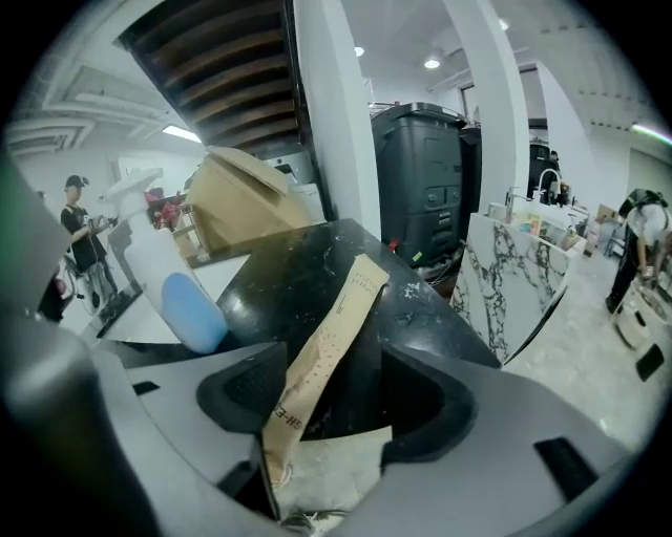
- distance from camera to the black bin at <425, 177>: 28.3 inches
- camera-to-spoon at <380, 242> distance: Can't see any spoon
